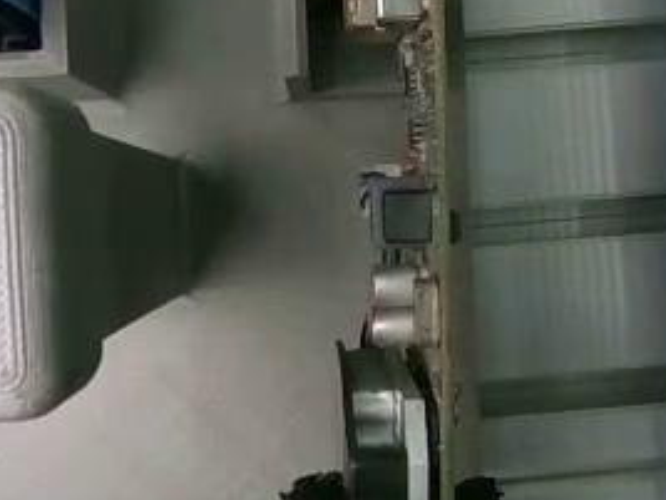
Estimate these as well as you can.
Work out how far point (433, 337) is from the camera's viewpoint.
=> 15 cm
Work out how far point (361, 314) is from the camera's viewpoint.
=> 22 cm
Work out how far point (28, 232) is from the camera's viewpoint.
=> 8 cm
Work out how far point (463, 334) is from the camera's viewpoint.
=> 22 cm
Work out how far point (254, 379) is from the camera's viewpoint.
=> 22 cm
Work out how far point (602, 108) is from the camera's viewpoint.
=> 22 cm
